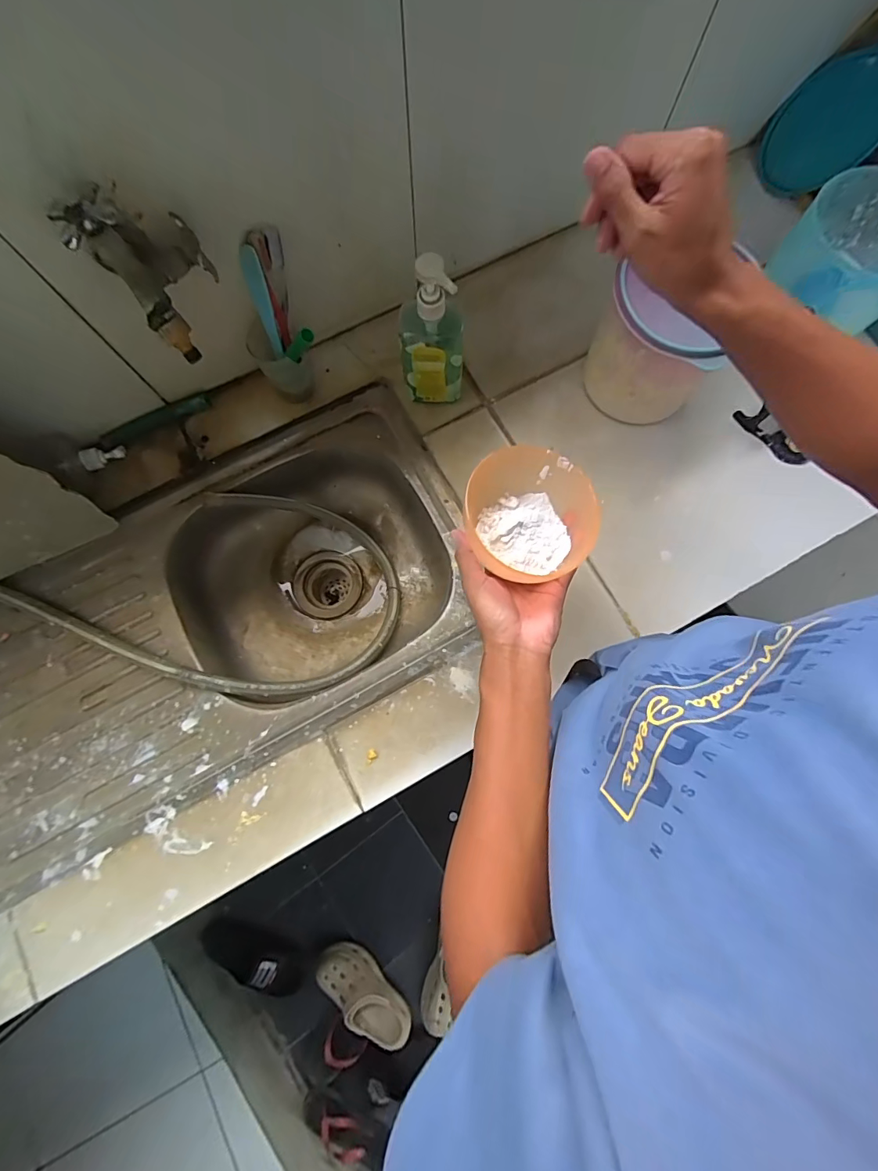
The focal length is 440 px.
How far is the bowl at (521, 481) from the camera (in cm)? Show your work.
Opposite edges: (527, 445), (527, 584)
True size ≈ 13.0 cm
Apparent size = 584 - 445 = 139 px
Depth = focal length * true size / apparent size = 440 * 13.0 / 139 = 41.2 cm
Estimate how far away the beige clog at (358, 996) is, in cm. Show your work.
Opposite edges: (326, 948), (401, 1049)
True size ≈ 32.9 cm
Apparent size = sqrt((401 - 326)^2 + (1049 - 948)^2) = 126 px
Depth = focal length * true size / apparent size = 440 * 32.9 / 126 = 114.9 cm
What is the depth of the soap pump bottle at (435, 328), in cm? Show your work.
Opposite edges: (431, 252), (430, 404)
True size ≈ 18.5 cm
Apparent size = sqrt((431 - 430)^2 + (404 - 252)^2) = 152 px
Depth = focal length * true size / apparent size = 440 * 18.5 / 152 = 53.6 cm
